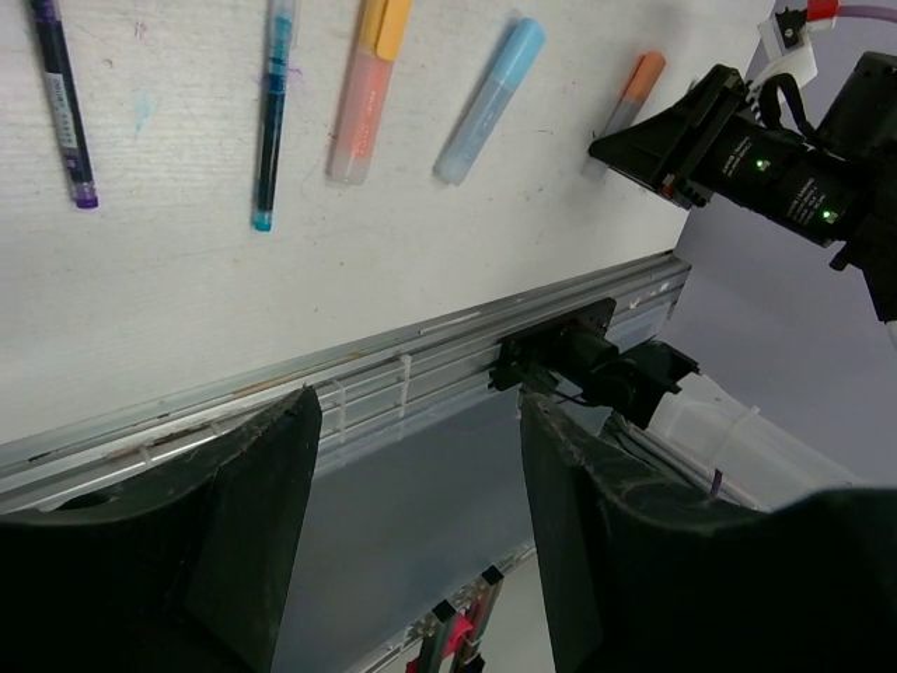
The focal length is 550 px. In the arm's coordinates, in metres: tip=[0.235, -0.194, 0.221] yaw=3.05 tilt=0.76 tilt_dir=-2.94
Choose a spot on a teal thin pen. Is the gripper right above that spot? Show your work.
Teal thin pen: at (266, 189)
Spot straight below the gripper: (145, 177)
Offset right in the image ≈ 0.058 m
Offset up in the image ≈ -0.021 m
Image right, in the arm's axes = (cos(yaw), sin(yaw)) = (cos(3.05), sin(3.05)) = (-0.996, 0.091)
Image up, in the arm's axes = (-sin(yaw), cos(yaw)) = (-0.091, -0.996)
Move = offset right × image right + offset up × image up = 0.058 × (-0.996, 0.091) + (-0.021) × (-0.091, -0.996) = (-0.056, 0.026) m
New position = tip + move = (0.235, -0.194) + (-0.056, 0.026) = (0.179, -0.168) m
Distance to move = √((-0.056)² + 0.026²) = 0.062 m
Lined up (within 0.02 m)? 0.062 ≥ 0.02, so no
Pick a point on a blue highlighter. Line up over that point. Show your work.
Blue highlighter: at (522, 49)
Spot straight below the gripper: (145, 177)
Offset right in the image ≈ 0.249 m
Offset up in the image ≈ 0.027 m
Image right, in the arm's axes = (cos(yaw), sin(yaw)) = (cos(3.05), sin(3.05)) = (-0.996, 0.091)
Image up, in the arm's axes = (-sin(yaw), cos(yaw)) = (-0.091, -0.996)
Move = offset right × image right + offset up × image up = 0.249 × (-0.996, 0.091) + 0.027 × (-0.091, -0.996) = (-0.250, -0.004) m
New position = tip + move = (0.235, -0.194) + (-0.250, -0.004) = (-0.015, -0.198) m
Distance to move = √((-0.250)² + (-0.004)²) = 0.250 m
Lined up before the move (within 0.02 m)? 0.250 ≥ 0.02, so no
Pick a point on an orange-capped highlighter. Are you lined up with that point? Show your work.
Orange-capped highlighter: at (359, 139)
Spot straight below the gripper: (145, 177)
Offset right in the image ≈ 0.118 m
Offset up in the image ≈ -0.004 m
Image right, in the arm's axes = (cos(yaw), sin(yaw)) = (cos(3.05), sin(3.05)) = (-0.996, 0.091)
Image up, in the arm's axes = (-sin(yaw), cos(yaw)) = (-0.091, -0.996)
Move = offset right × image right + offset up × image up = 0.118 × (-0.996, 0.091) + (-0.004) × (-0.091, -0.996) = (-0.117, 0.015) m
New position = tip + move = (0.235, -0.194) + (-0.117, 0.015) = (0.118, -0.179) m
Distance to move = √((-0.117)² + 0.015²) = 0.118 m
Lined up (within 0.02 m)? 0.118 ≥ 0.02, so no
